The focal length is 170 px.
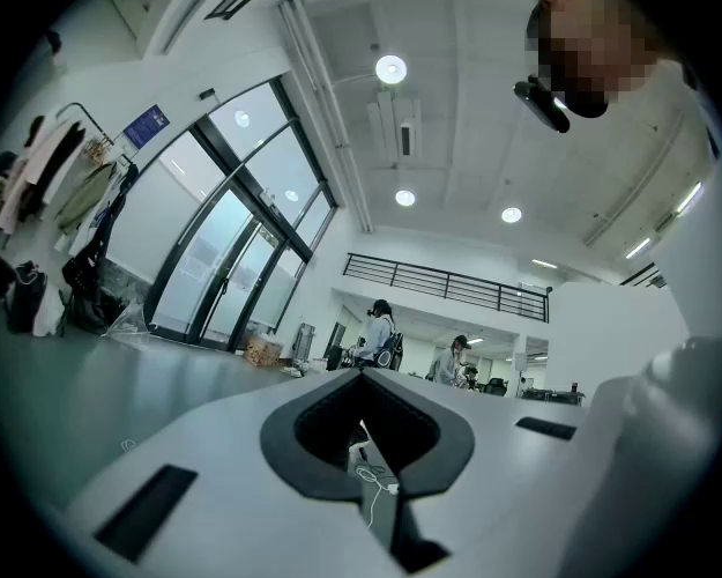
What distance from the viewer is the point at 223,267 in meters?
2.531

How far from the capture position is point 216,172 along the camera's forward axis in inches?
74.71

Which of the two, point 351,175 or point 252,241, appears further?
point 351,175

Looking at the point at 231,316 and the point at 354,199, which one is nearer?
the point at 231,316

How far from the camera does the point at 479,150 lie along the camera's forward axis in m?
2.791

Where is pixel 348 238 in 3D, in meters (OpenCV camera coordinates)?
(-0.414, -1.636, 5.532)

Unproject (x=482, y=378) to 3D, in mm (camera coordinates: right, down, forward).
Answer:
(4054, 3028, 4833)

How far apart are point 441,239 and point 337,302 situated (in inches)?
157.17

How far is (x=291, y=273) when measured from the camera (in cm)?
410.9

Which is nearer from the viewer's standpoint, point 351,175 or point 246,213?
point 246,213

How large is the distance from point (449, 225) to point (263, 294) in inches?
217.25

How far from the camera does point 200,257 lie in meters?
2.111

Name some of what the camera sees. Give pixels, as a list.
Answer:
- coat rack (64, 175)

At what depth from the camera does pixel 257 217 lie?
2.863 metres

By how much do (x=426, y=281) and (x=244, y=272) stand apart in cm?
441.4

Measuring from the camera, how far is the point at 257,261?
3.151m

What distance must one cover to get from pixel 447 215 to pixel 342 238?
10.742ft

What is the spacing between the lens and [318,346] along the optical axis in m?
5.119
